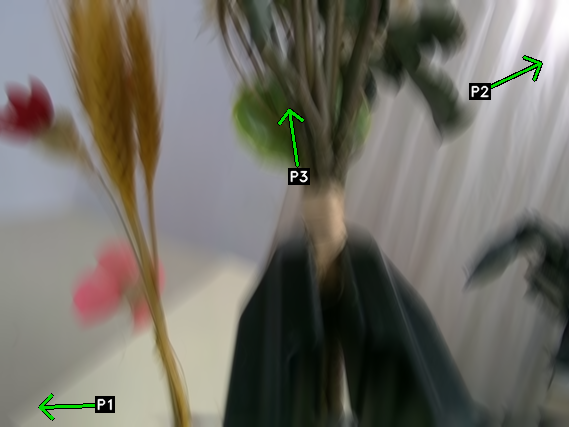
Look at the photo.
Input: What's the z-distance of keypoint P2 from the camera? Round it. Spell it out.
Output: one hundred six centimetres
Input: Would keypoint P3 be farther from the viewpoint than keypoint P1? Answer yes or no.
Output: no
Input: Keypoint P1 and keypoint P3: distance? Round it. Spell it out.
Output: thirty-four centimetres
